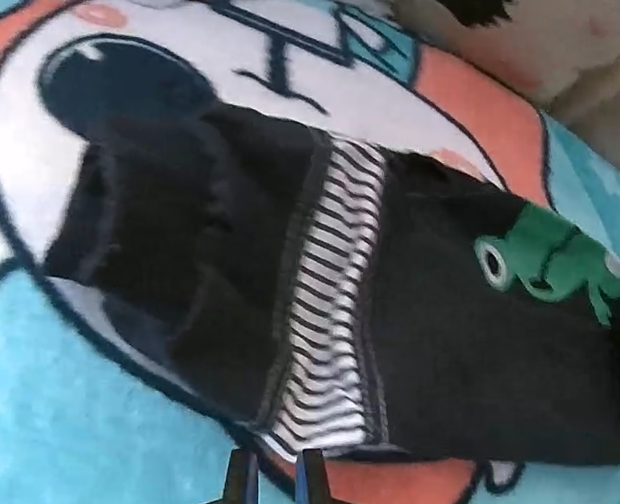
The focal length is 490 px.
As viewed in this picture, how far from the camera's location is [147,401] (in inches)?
6.91

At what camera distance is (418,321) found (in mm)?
217

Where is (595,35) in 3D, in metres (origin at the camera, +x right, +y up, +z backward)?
(0.209, 0.168, -0.295)

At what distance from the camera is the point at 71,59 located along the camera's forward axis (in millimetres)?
234

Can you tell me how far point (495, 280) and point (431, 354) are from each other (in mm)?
75

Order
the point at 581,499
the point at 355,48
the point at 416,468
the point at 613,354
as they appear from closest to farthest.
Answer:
the point at 416,468 → the point at 581,499 → the point at 613,354 → the point at 355,48

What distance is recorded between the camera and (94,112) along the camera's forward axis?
0.223m

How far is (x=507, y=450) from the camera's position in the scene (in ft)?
0.724

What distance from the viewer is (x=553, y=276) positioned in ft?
0.928

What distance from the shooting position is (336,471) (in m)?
0.190

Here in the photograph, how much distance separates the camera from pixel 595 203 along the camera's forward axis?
0.385 metres

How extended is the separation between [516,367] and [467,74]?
0.244 m

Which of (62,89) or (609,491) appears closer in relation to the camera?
(62,89)

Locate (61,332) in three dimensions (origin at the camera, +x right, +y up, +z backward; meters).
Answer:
(-0.097, -0.029, -0.173)

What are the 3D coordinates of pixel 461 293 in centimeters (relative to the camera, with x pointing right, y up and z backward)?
(7.7, -1.9, -24.3)

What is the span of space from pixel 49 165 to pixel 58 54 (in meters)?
0.079

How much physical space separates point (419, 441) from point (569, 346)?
134 mm

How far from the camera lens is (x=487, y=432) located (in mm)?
216

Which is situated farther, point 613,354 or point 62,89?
point 613,354

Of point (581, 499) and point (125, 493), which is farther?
point (581, 499)

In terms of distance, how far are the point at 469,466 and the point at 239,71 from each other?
0.816ft

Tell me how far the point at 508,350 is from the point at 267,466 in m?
0.141

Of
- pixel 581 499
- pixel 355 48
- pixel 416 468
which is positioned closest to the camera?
pixel 416 468
